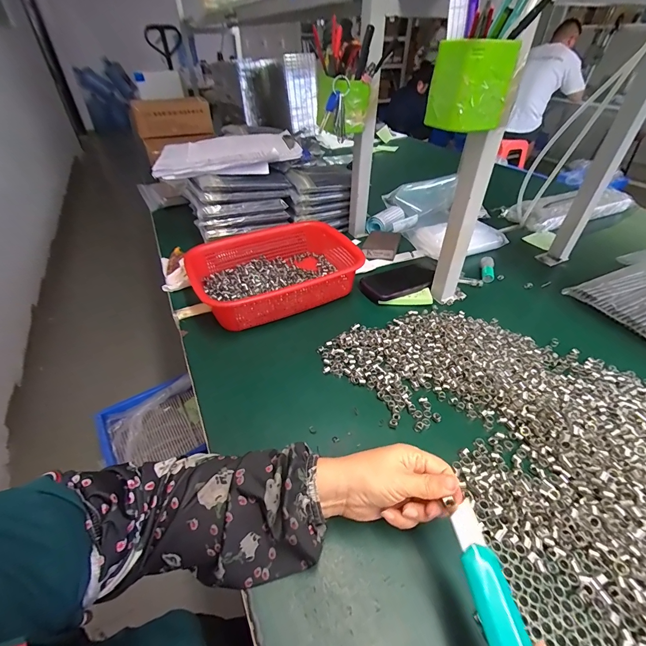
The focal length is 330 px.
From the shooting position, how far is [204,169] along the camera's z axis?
0.675 metres

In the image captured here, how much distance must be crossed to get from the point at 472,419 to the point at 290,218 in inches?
21.90

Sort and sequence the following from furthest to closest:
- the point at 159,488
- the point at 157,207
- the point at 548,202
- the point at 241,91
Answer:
the point at 241,91 → the point at 157,207 → the point at 548,202 → the point at 159,488

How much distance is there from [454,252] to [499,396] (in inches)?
9.52

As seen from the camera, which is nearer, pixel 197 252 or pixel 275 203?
pixel 197 252

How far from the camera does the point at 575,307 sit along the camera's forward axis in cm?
60.9

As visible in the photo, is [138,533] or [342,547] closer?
[138,533]

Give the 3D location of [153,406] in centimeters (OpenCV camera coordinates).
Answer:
(-56.7, 27.8, 110.6)

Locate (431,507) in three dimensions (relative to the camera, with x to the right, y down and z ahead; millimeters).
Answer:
(93, 158, 284)

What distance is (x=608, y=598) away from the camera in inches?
10.96

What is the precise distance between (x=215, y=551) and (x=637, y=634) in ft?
1.132

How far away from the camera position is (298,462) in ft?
0.975

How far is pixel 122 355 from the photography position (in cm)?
188.1

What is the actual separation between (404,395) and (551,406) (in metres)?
0.175

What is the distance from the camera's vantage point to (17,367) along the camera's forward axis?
1693mm

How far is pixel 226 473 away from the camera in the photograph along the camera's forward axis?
0.302m

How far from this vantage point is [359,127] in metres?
0.648

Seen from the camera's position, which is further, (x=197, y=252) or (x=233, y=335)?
(x=197, y=252)

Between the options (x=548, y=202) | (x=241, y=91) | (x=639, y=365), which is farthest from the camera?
(x=241, y=91)

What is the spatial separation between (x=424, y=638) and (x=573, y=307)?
58.6 centimetres

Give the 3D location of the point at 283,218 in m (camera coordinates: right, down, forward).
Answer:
(-0.090, -0.237, 0.751)

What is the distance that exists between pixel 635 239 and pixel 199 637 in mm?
1201

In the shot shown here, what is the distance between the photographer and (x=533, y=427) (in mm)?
396
